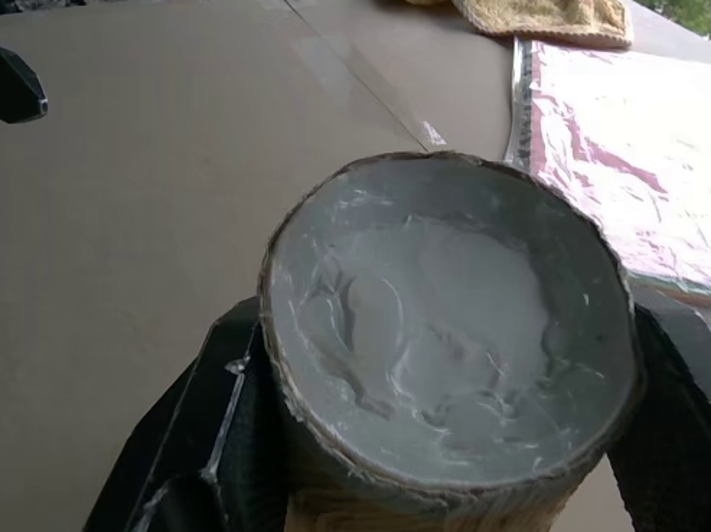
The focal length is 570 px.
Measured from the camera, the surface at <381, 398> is 7 centimeters away.
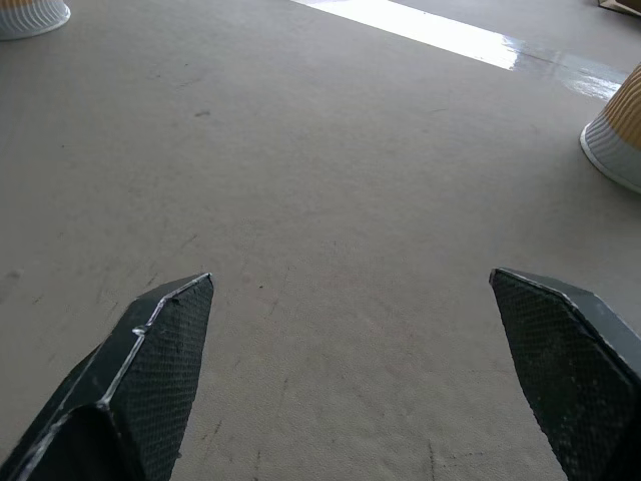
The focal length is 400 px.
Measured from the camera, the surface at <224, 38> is 28 centimeters away.
